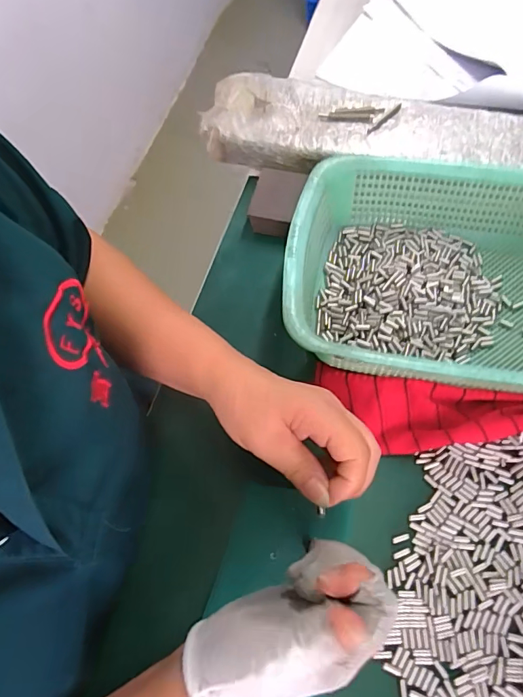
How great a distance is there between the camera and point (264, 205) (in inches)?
18.64

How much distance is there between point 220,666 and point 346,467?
0.131m

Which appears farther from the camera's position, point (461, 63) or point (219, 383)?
point (461, 63)

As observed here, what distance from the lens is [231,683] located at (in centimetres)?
21.4

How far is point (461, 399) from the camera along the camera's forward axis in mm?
371

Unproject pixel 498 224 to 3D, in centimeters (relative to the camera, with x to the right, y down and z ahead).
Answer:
(24.3, -12.5, 45.3)

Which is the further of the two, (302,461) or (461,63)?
(461,63)

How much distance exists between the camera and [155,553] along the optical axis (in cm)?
33.0

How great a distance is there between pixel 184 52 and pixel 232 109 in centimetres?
123.8

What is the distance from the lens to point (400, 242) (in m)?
0.457

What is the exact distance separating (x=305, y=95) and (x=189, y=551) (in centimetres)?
49.0

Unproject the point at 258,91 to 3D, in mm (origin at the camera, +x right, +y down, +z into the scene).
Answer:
(-1, -287, 528)

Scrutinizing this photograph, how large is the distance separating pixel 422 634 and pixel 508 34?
2.661ft

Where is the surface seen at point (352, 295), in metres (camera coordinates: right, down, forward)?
(0.088, -0.049, 0.427)

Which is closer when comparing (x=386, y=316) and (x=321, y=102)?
(x=386, y=316)

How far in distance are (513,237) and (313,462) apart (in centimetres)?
33.8

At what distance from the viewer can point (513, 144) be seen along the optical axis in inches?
19.41

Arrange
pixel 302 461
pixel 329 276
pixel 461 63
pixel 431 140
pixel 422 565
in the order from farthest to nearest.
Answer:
pixel 461 63, pixel 431 140, pixel 329 276, pixel 422 565, pixel 302 461

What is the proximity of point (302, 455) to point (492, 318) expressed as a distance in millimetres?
259

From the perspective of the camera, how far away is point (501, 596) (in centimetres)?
31.9

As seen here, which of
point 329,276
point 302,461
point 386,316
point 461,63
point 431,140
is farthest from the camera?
point 461,63

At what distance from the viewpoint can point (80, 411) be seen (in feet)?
0.771

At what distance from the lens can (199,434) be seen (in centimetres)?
37.6
